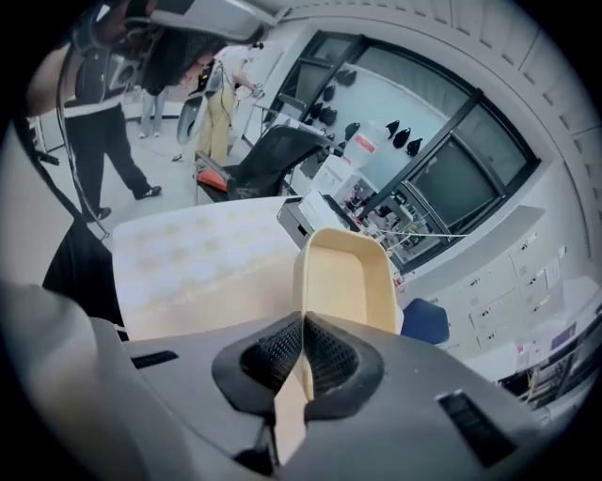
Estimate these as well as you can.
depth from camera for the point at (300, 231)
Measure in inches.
16.7 inches.
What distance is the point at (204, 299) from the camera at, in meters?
0.233 meters.
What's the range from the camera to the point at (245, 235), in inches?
14.4 inches.
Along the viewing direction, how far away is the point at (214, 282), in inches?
10.3 inches.
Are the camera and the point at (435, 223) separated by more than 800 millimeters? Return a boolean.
True
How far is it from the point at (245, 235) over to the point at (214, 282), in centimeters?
14.8 centimeters.
